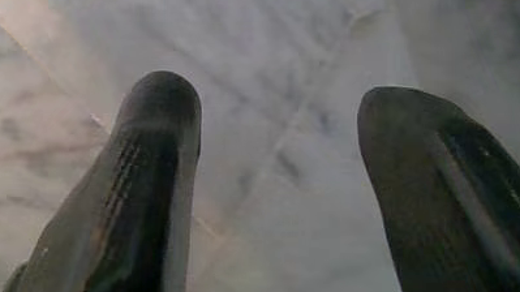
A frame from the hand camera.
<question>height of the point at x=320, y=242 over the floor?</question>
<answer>~0 mm</answer>
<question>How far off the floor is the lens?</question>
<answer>~657 mm</answer>
